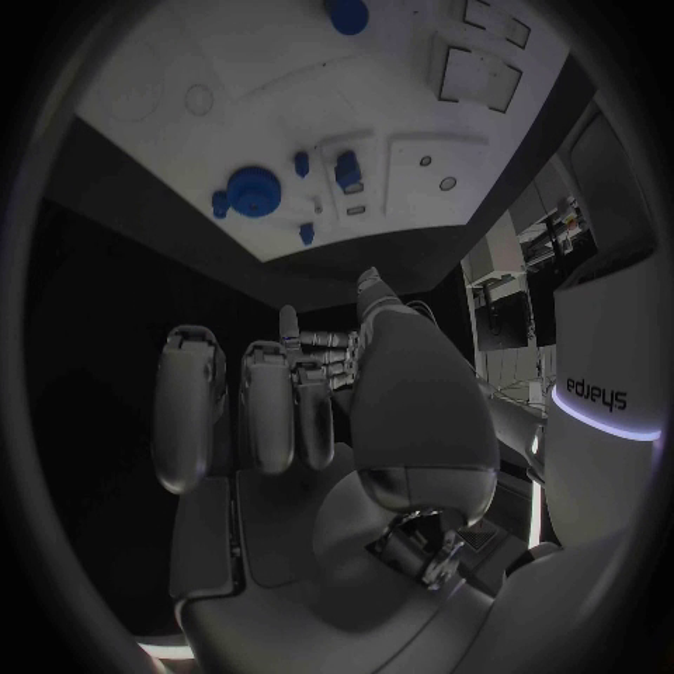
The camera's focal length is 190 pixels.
Compute the depth of the surface at 190,172 in camera coordinates. [inches] Format: JSON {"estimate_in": 5.1}
How far is the surface at 243,205 located from the surface at 346,183? [inches] Format: JSON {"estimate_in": 4.3}
distance from camera to the surface at 225,242? [inches] Format: JSON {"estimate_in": 10.0}
does the surface at 243,205 sit further than 10 inches away from the lens
Format: JSON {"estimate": false}
